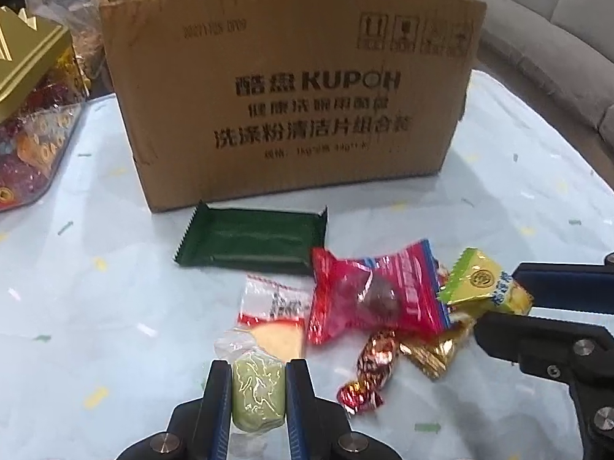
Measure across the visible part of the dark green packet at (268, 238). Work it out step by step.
Physical size ≈ 8.7 cm
Edges: (185, 234), (323, 242)
Apparent size = √((323 − 185)² + (242 − 234)²) = 138 px
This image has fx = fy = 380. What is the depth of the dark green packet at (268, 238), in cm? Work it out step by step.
Depth = focal length × physical size / apparent size = 380 × 8.7 / 138 = 24.0 cm
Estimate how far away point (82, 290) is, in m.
0.23
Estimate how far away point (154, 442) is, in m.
0.08
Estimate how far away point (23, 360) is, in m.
0.20
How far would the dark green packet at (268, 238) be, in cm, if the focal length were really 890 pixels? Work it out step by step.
Depth = focal length × physical size / apparent size = 890 × 8.7 / 138 = 56.1 cm
